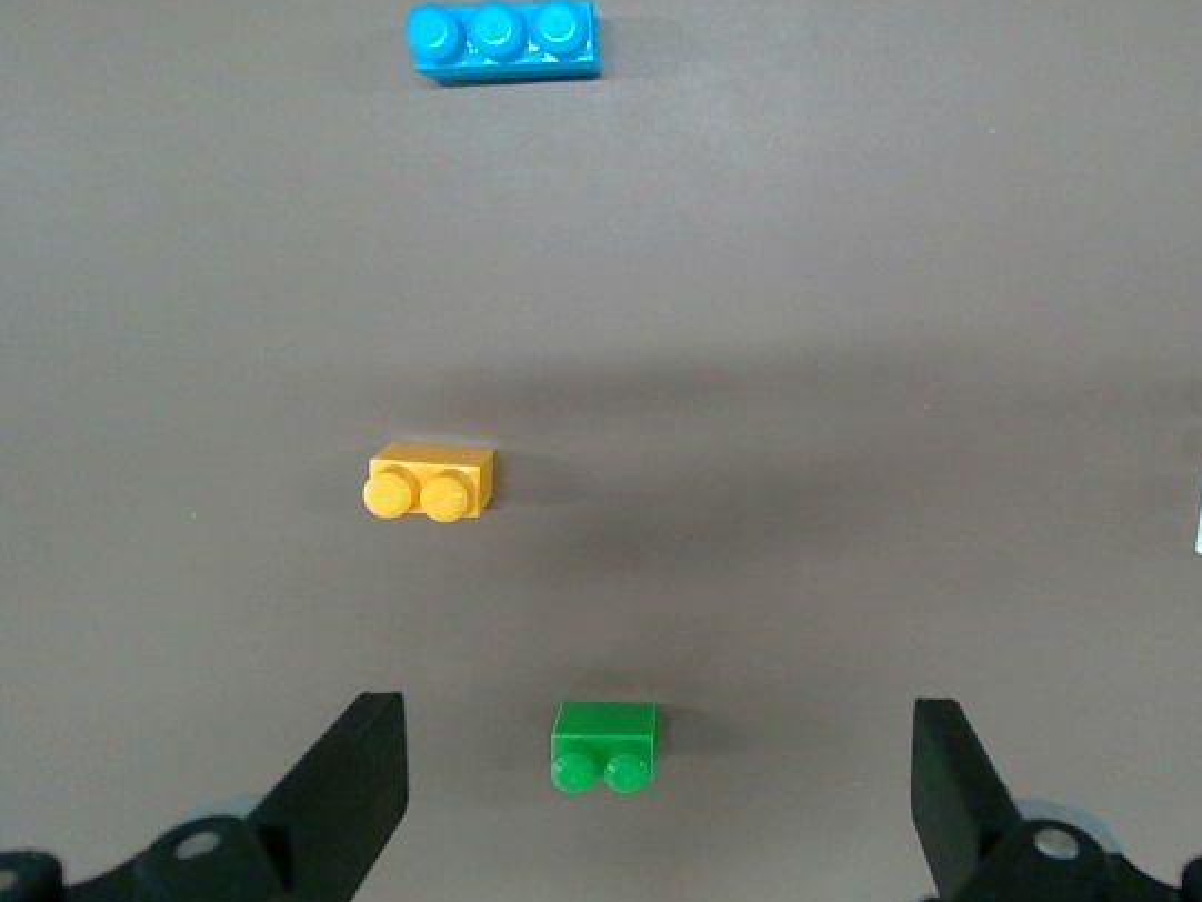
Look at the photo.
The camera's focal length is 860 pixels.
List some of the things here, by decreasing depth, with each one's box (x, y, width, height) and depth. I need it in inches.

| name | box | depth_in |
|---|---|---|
| green toy brick | [551, 702, 107, 91] | 20.8 |
| yellow toy brick | [362, 442, 131, 80] | 18.8 |

